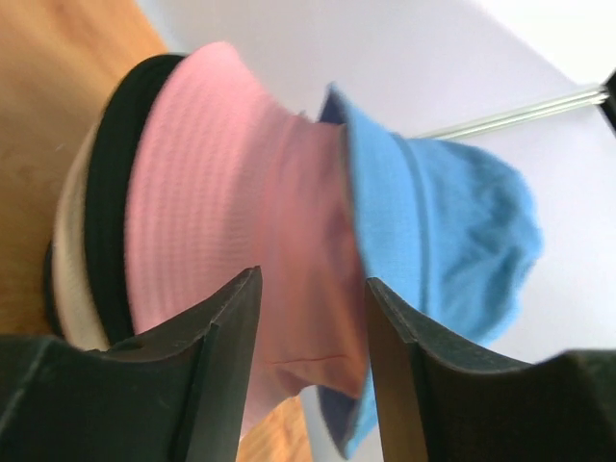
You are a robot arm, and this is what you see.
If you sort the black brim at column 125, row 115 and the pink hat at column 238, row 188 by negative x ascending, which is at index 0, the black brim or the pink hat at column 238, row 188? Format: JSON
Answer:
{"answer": "the pink hat"}
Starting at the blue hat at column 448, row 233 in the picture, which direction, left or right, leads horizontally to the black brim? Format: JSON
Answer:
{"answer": "left"}
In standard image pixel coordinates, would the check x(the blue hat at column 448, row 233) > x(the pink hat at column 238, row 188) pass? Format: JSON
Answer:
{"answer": "yes"}
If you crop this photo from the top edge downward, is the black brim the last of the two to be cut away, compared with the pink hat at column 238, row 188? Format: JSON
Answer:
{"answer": "no"}
